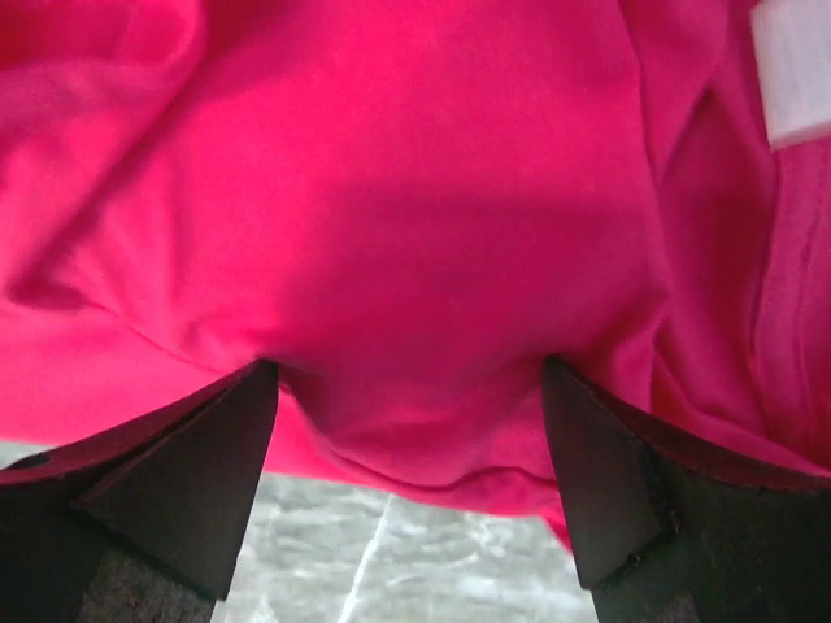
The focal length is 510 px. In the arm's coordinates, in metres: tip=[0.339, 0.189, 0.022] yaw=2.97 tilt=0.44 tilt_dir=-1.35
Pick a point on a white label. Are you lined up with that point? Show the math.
White label: pixel (792, 29)
Where the gripper would land: (407, 372)
Gap right in the image ~ 0.078 m
Gap up in the image ~ 0.089 m
Image right, in the arm's axes = (cos(yaw), sin(yaw)) = (cos(2.97), sin(2.97)) = (-0.985, 0.171)
Image up, in the arm's axes = (-sin(yaw), cos(yaw)) = (-0.171, -0.985)
Move = gap right * image right + gap up * image up = 0.078 * (-0.985, 0.171) + 0.089 * (-0.171, -0.985) = (-0.092, -0.074) m
Goal = tip + move = (0.339, 0.189) + (-0.092, -0.074) = (0.247, 0.115) m
Distance to move = sqrt((-0.092)**2 + (-0.074)**2) = 0.118 m
Lined up (within 0.02 m)? 0.118 >= 0.02, so no
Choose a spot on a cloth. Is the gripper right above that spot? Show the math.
Cloth: pixel (405, 201)
Where the gripper would land: (407, 372)
Gap right in the image ~ 0.000 m
Gap up in the image ~ 0.051 m
Image right, in the arm's axes = (cos(yaw), sin(yaw)) = (cos(2.97), sin(2.97)) = (-0.985, 0.171)
Image up, in the arm's axes = (-sin(yaw), cos(yaw)) = (-0.171, -0.985)
Move = gap right * image right + gap up * image up = 0.000 * (-0.985, 0.171) + 0.051 * (-0.171, -0.985) = (-0.009, -0.050) m
Goal = tip + move = (0.339, 0.189) + (-0.009, -0.050) = (0.330, 0.139) m
Distance to move = sqrt((-0.009)**2 + (-0.050)**2) = 0.051 m
Lined up (within 0.02 m)? 0.051 >= 0.02, so no
